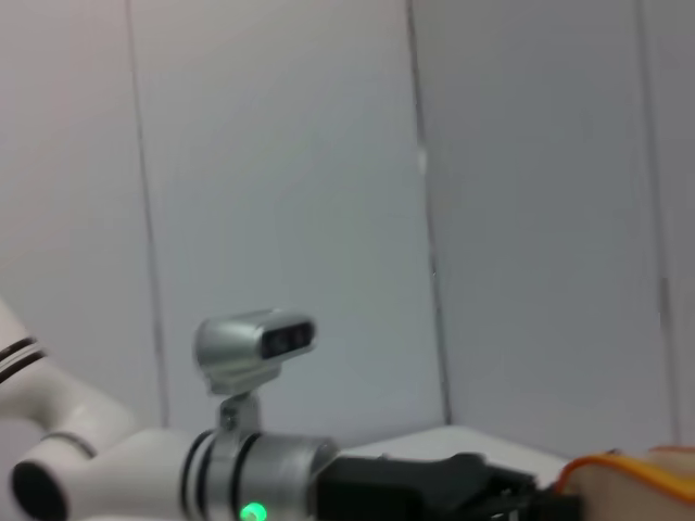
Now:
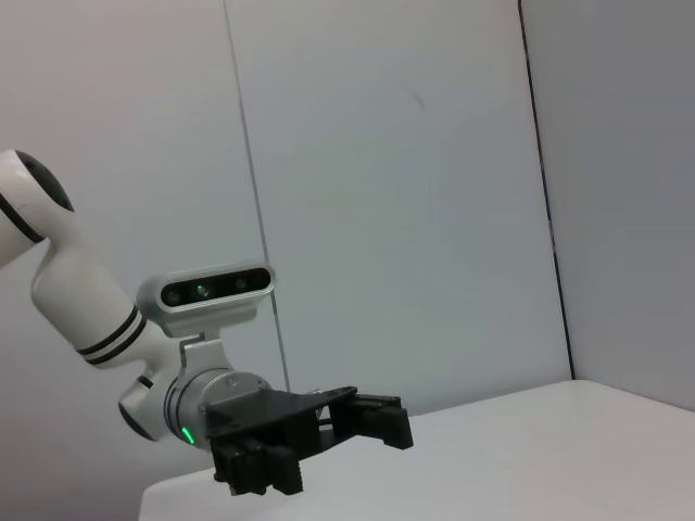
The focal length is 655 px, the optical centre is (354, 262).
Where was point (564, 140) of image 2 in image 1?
[450, 203]
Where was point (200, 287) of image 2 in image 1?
moved
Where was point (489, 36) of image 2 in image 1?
[385, 103]
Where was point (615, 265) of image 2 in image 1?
[492, 320]
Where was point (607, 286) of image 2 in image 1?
[485, 339]
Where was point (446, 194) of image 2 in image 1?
[341, 247]
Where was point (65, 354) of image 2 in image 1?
out of view
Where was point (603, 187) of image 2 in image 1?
[483, 247]
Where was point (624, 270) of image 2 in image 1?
[501, 325]
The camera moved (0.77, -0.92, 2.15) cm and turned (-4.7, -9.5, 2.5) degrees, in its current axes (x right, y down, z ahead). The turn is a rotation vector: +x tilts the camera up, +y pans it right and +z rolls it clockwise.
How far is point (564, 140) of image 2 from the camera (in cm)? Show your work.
Match in image 1: (450, 203)
Lens distortion: small
With the camera's turn undone = (450, 203) rotated by (4.7, 9.5, -2.5) degrees = (563, 138)
Disparity in y = 138 - 140 = -2 px, too small to triangulate
Depth by eye: about 96.3 cm
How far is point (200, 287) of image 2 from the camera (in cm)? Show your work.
Match in image 1: it moved, so can't triangulate
Depth by eye: about 50.8 cm
